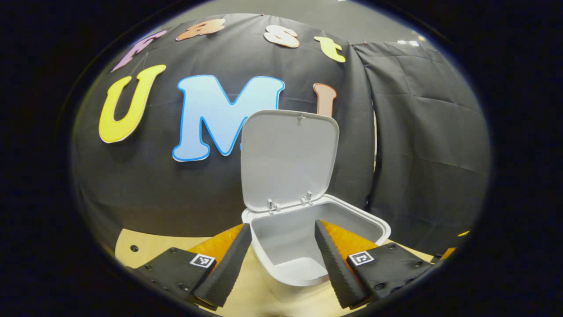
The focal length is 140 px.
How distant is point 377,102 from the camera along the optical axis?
56.5 cm

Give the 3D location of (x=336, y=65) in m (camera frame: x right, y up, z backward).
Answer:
(0.327, 0.658, -0.603)

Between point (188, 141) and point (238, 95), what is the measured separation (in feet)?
0.78

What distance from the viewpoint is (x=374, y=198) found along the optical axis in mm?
612

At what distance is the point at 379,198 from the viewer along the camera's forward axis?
58.7cm

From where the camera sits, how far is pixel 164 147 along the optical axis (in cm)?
33.5

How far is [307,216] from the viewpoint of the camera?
31.7 cm

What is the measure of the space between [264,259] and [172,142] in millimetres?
445

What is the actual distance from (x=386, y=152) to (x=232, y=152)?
2.299 feet

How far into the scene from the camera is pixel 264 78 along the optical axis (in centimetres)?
44.4

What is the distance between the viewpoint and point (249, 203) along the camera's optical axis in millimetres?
257

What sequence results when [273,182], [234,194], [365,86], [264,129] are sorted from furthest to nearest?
1. [365,86]
2. [234,194]
3. [273,182]
4. [264,129]

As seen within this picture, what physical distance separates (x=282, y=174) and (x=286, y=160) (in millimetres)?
33

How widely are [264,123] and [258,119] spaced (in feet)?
0.04

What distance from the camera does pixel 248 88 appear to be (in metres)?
0.42

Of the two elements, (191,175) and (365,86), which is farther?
(365,86)

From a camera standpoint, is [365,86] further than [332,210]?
Yes

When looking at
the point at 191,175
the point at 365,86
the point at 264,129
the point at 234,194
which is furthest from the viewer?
the point at 365,86

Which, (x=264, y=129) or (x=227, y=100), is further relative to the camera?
(x=227, y=100)

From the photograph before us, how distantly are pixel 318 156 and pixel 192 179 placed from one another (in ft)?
1.30

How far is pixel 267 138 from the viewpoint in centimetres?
23.5

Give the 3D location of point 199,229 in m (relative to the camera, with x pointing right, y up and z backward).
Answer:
(-0.318, -0.295, -0.424)

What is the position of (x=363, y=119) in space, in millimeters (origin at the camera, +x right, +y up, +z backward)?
(429, 260, -615)
